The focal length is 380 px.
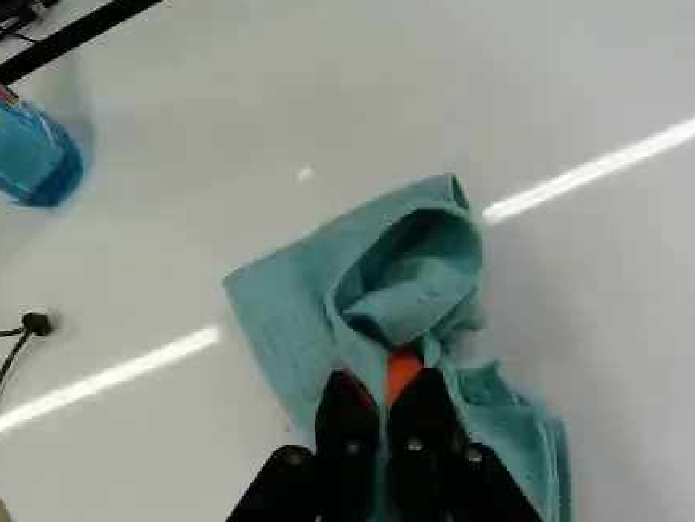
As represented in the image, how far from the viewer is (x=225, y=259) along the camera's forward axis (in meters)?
0.269

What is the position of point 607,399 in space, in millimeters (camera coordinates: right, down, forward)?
(132, 70, 178)

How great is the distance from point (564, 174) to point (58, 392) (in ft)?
1.167

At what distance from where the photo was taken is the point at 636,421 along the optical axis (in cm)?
17.1

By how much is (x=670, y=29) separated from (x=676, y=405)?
242mm

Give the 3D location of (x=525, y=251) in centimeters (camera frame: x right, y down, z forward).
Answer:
(10.4, -0.6, 21.7)

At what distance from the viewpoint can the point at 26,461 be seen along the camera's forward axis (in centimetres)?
25.1

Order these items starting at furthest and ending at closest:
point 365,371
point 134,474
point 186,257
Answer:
1. point 186,257
2. point 134,474
3. point 365,371

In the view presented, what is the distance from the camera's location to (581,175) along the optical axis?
0.225 m

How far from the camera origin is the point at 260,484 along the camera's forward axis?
11.2 centimetres

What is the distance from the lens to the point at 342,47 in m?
0.313

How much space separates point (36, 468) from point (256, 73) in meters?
0.318

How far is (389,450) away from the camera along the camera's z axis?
0.124 m

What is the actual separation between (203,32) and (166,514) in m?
0.372

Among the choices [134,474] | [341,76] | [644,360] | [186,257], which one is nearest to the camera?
[644,360]

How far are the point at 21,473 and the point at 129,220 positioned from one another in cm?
18.0

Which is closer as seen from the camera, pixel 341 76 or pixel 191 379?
pixel 191 379

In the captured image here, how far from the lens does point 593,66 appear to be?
0.250 m

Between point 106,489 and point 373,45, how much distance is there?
0.351 metres

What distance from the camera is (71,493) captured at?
0.771 ft

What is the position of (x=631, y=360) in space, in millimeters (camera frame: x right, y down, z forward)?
(146, 51, 181)

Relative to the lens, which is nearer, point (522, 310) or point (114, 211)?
point (522, 310)
